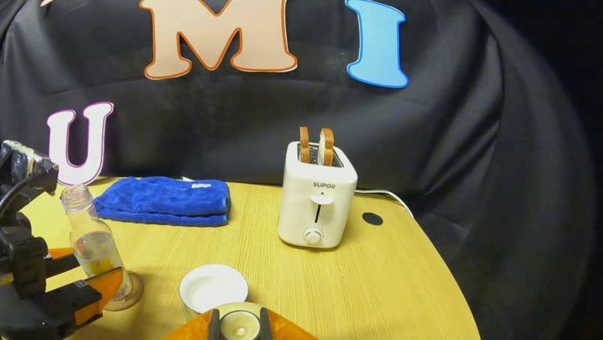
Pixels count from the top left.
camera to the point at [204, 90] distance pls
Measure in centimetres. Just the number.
55.6
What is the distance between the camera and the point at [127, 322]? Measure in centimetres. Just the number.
19.4
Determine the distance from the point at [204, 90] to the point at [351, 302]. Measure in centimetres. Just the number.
61.6
